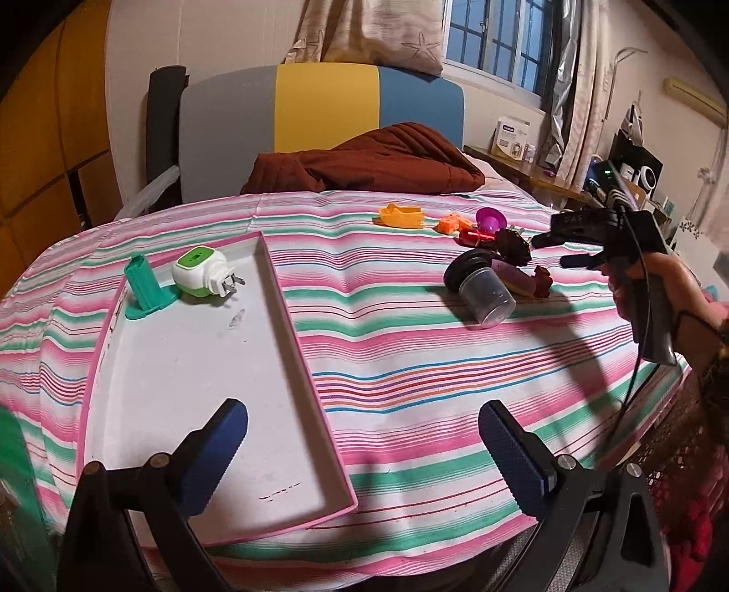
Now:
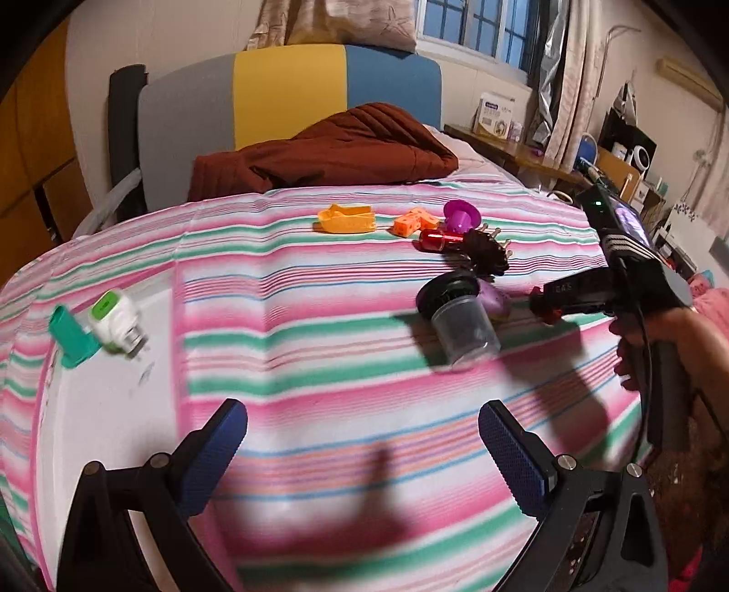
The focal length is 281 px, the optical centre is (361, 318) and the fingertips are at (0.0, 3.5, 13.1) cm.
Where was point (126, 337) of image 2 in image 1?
[223, 283]
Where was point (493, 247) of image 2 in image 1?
[519, 242]
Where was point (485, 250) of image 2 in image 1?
[513, 245]
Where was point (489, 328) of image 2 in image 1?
[506, 292]
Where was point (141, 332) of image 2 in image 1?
[236, 281]
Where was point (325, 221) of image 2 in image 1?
[385, 216]
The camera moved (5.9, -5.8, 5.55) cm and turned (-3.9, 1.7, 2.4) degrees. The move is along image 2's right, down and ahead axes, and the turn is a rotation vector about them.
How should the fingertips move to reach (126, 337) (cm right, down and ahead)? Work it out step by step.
In image 1: (223, 283)
Lens distortion: too large to triangulate
Estimated depth ≈ 17.1 cm
Right of the camera ≈ -19.4 cm
Down from the camera ≈ 1.6 cm
Offset = (right, down, depth) - fingertips = (-19.4, 1.6, 17.1) - (0.0, 3.5, 13.1) = (-19.4, -1.9, 4.0) cm
Between the fingers? no
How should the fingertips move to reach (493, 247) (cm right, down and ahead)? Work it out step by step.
In image 1: (519, 242)
Lens distortion: too large to triangulate
Estimated depth ≈ 26.6 cm
Right of the camera ≈ 14.0 cm
Down from the camera ≈ -7.6 cm
Offset = (right, down, depth) - fingertips = (14.0, -7.6, 26.6) - (0.0, 3.5, 13.1) = (14.0, -11.1, 13.5) cm
Between the fingers? no
